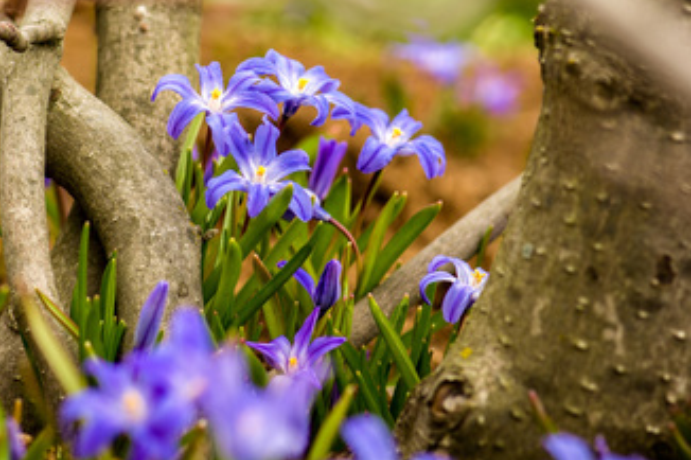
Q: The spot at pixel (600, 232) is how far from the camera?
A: 31.9 centimetres
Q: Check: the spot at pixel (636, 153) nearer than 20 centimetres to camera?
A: no
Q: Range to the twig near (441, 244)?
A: 41.2 centimetres
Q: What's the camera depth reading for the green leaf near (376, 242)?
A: 40.5 centimetres
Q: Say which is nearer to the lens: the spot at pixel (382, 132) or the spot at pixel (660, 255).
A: the spot at pixel (660, 255)
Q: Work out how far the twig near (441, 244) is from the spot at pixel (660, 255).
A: 10.3 centimetres
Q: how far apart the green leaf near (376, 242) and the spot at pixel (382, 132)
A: 3.3 centimetres
